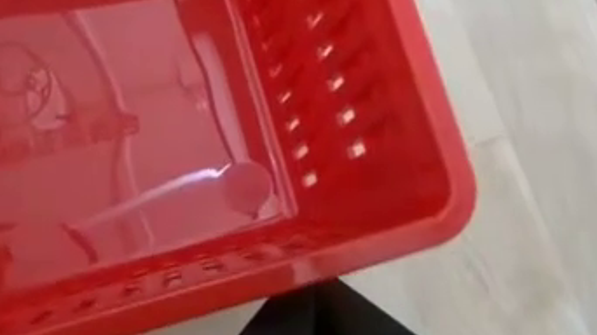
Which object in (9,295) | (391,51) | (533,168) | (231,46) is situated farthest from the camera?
(533,168)

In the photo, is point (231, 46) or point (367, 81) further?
point (231, 46)

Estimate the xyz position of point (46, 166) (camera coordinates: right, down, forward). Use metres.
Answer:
(-0.063, 0.000, 0.138)

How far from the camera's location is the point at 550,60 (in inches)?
7.21

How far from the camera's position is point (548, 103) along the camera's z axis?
179 millimetres

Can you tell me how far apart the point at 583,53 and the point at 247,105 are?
110 mm

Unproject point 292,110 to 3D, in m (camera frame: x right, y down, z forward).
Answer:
(-0.002, -0.014, 0.145)

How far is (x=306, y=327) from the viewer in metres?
0.080

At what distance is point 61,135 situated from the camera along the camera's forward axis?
140 mm

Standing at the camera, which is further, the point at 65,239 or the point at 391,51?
the point at 65,239

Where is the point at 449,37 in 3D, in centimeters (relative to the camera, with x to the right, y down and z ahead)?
(4.5, -3.9, 17.8)

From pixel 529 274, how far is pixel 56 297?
0.128 metres

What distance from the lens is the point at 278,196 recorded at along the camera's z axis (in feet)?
0.484

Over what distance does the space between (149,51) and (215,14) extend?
0.021 m

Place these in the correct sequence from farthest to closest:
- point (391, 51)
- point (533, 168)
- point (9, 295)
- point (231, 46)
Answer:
point (533, 168)
point (231, 46)
point (9, 295)
point (391, 51)

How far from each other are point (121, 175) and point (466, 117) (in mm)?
101

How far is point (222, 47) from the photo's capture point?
0.152 meters

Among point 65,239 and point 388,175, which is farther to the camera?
point 65,239

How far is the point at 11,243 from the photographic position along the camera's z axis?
132 millimetres

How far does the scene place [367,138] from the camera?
11.7cm

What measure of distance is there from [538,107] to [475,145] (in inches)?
0.97

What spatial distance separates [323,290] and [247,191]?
57 millimetres

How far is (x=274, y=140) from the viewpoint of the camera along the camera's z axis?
15.0 centimetres
